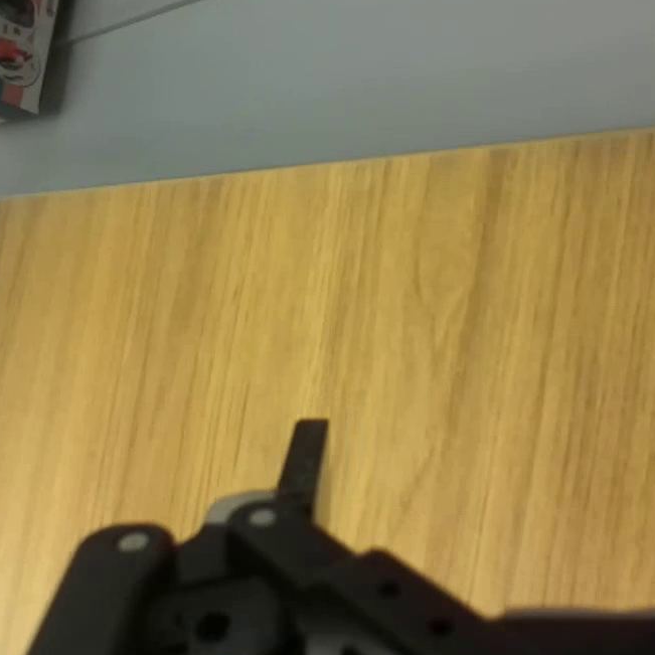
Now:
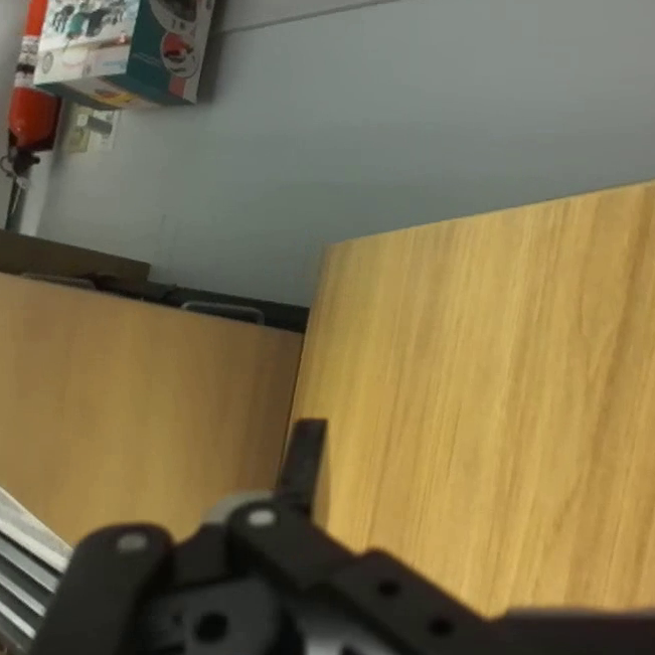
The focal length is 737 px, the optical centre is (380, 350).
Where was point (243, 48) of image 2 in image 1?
[87, 54]
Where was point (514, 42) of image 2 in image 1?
[335, 19]
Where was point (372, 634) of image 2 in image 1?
on the gripper
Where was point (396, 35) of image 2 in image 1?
[226, 25]
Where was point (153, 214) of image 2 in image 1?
hidden
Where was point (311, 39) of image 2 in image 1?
[148, 38]
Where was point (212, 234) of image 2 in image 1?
hidden
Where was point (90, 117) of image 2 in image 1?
out of view
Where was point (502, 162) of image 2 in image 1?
[325, 148]
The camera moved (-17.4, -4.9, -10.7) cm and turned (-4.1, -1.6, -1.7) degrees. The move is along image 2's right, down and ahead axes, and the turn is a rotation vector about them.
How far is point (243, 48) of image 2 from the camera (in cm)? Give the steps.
Same point in image 1: (87, 54)
Lens distortion: small
Without the rotation = (87, 54) rotated by (4.1, 1.6, 1.7) degrees = (111, -14)
Disparity in x = 111 - 243 = -132 px
Pixels from centre = 111 - 380 = -269 px
Depth = (focal length × move right - pixels from centre × move ahead) / disparity = (737 × (-17.4) - (-269) × (-10.7)) / (-132) = (-12823.8 - 2878.3) / (-132) = -15702.1 / (-132) = 119.0 cm
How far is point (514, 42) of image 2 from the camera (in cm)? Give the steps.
Same point in image 1: (335, 19)
Lens distortion: small
Without the rotation = (335, 19) rotated by (4.1, 1.6, 1.7) degrees = (365, -47)
Disparity in x = 365 - 514 = -149 px
Pixels from centre = 365 - 380 = -15 px
Depth = (focal length × move right - pixels from centre × move ahead) / disparity = (737 × (-17.4) - (-15) × (-10.7)) / (-149) = (-12823.8 - 160.5) / (-149) = -12984.3 / (-149) = 87.1 cm
